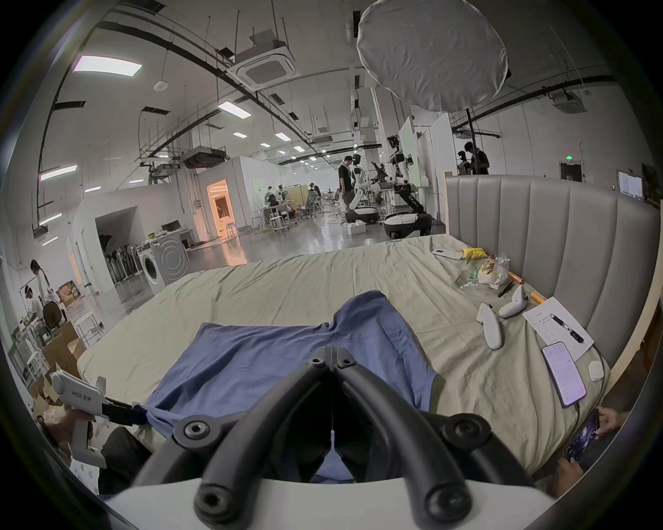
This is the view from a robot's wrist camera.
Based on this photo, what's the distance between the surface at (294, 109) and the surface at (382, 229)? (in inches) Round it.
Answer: 260 in.
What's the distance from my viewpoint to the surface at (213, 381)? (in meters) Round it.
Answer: 0.35 m.
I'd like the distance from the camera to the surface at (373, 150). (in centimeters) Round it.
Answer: 653 cm.
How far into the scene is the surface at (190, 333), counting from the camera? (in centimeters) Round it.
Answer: 54 cm.
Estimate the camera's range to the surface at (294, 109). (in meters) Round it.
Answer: 6.13 m.
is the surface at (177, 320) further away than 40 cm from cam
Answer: Yep.
